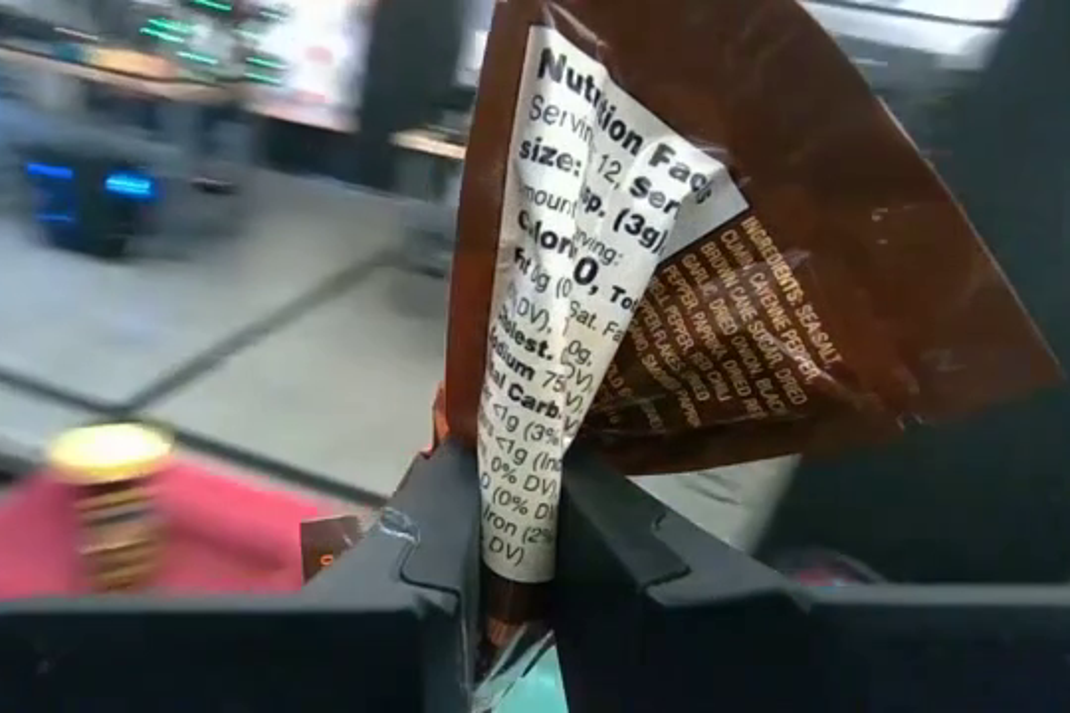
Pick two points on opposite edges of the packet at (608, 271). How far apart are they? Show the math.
True span ≈ 6.6 cm
Edge pixels: (448, 348), (903, 132)
Span in pixels = sqrt((903 - 448)^2 + (348 - 132)^2) = 504 px
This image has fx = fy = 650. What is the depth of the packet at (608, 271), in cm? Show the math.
Distance = focal length * true span / span in pixels = 650 * 6.6 / 504 = 8.5 cm
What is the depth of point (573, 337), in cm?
8.1
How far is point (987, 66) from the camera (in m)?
1.065
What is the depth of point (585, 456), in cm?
9.1
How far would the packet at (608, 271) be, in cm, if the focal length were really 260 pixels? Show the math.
Distance = focal length * true span / span in pixels = 260 * 6.6 / 504 = 3.4 cm
